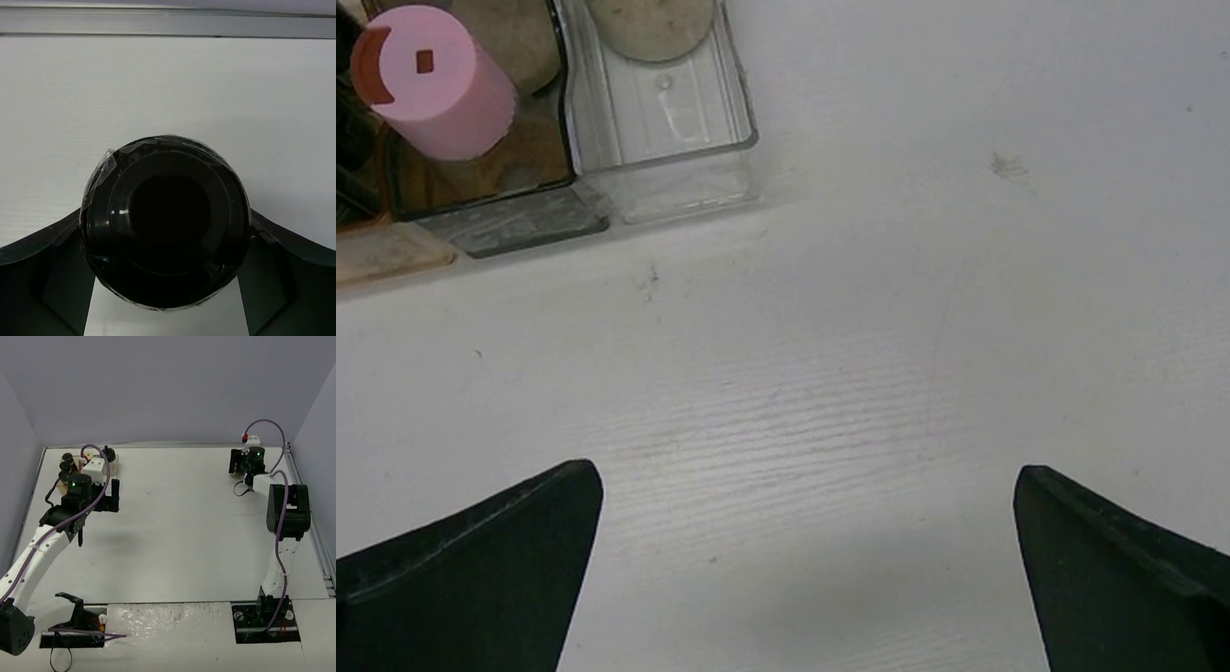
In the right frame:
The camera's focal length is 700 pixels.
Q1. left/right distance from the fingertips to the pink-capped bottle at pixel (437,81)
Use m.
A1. Left by 0.142 m

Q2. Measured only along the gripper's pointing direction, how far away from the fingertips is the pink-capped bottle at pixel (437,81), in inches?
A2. Roughly 6.7 in

